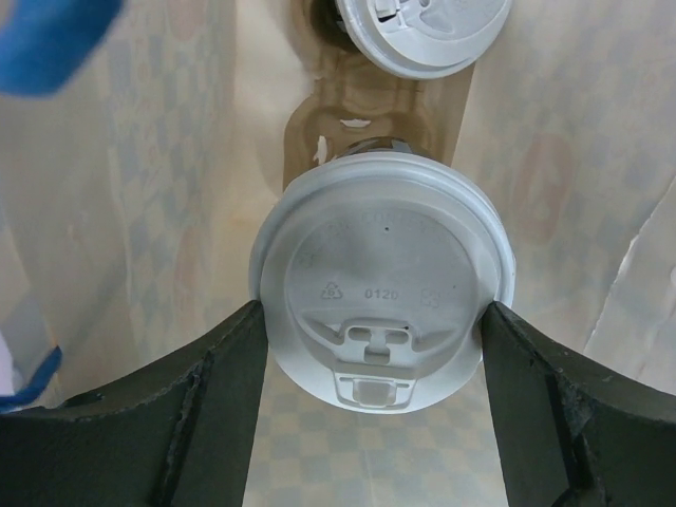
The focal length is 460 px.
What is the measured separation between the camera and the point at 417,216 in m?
0.128

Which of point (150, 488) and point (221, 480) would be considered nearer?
point (150, 488)

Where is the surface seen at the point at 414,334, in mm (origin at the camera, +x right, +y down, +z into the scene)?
(25, 26, 144)

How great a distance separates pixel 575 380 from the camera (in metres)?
0.080

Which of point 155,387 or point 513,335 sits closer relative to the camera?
point 155,387

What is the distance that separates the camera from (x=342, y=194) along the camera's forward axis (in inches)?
5.09

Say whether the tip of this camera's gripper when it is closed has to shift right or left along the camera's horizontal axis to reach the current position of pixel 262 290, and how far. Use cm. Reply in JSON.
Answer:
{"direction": "left", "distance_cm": 3.5}

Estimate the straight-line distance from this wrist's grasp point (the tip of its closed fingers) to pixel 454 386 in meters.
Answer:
0.037

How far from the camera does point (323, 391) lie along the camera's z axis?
15.5cm

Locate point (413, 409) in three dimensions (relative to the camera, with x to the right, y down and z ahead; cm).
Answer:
(2.6, 5.4, 15.5)

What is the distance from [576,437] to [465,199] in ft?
0.240

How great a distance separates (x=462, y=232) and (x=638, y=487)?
0.080 metres

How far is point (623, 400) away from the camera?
0.067 m

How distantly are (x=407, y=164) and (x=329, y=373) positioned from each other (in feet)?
0.235

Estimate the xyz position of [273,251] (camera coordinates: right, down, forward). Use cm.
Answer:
(-1.9, 0.0, 13.6)

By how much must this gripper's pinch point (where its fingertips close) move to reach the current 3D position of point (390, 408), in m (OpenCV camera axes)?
(0.005, 0.034, 0.007)

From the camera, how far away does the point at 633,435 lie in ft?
0.191

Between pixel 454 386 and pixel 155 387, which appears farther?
pixel 454 386

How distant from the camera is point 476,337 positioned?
0.466 ft

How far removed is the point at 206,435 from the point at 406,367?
0.243ft

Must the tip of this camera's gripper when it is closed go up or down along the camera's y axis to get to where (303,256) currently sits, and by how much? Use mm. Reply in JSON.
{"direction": "up", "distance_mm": 19}

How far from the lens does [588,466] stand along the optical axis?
71mm

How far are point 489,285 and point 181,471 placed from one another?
0.094m

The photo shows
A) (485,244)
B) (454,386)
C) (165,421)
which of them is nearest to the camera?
(165,421)

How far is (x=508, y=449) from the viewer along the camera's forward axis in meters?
0.115

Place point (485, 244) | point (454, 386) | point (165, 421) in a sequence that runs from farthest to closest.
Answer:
point (454, 386)
point (485, 244)
point (165, 421)

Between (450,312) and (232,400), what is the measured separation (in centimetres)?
6.8
